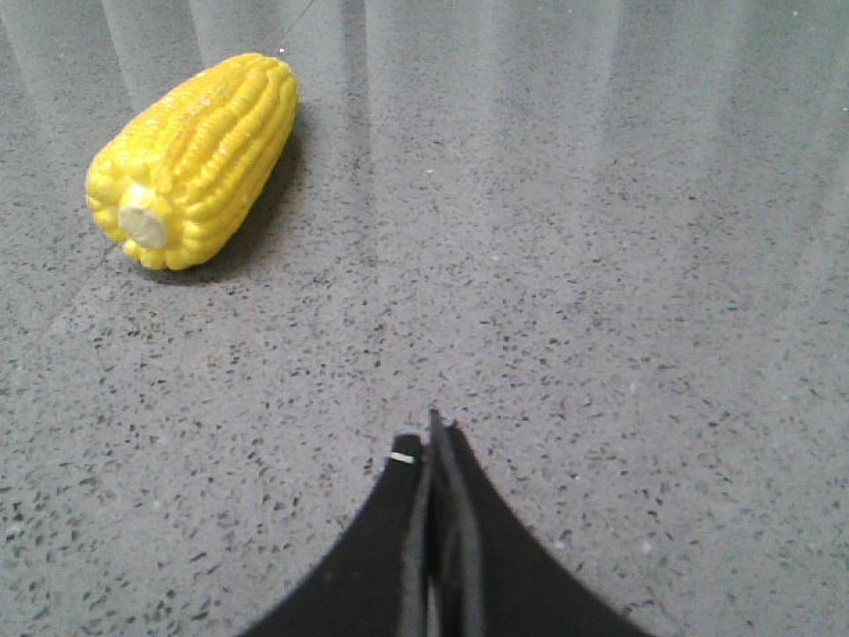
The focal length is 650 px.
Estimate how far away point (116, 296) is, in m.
0.233
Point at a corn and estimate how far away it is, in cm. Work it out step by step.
Pixel: (196, 157)
Endpoints: (154, 104), (253, 207)
Apparent span = sqrt((253 - 154)^2 + (207 - 104)^2) = 143 px
Real span ≈ 5.1 cm
Distance from the camera = focal length * real span / apparent span = 650 * 5.1 / 143 = 23.2 cm
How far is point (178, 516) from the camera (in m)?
0.160
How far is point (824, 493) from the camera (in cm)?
16.6
